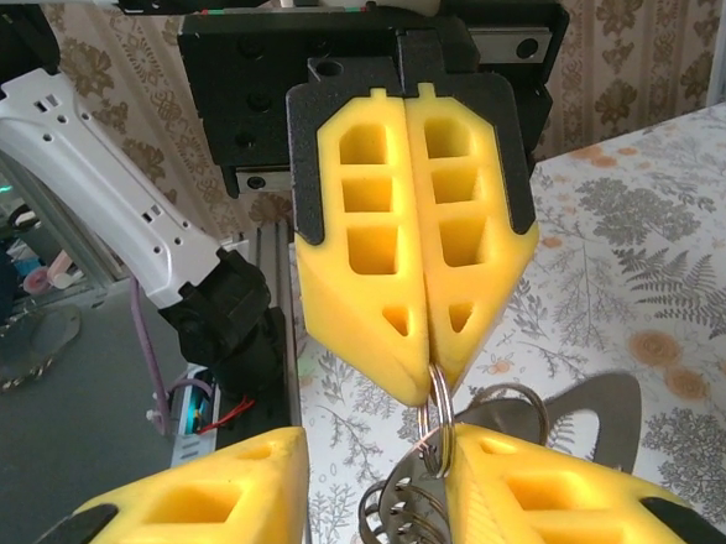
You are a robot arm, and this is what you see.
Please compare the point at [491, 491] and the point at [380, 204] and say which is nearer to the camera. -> point at [491, 491]
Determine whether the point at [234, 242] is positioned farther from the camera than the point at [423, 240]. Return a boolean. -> True
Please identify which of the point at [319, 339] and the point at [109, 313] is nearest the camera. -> point at [319, 339]
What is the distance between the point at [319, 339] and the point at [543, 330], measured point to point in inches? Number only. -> 15.7
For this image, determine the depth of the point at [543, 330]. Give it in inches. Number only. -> 18.2
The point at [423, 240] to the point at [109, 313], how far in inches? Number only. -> 27.7
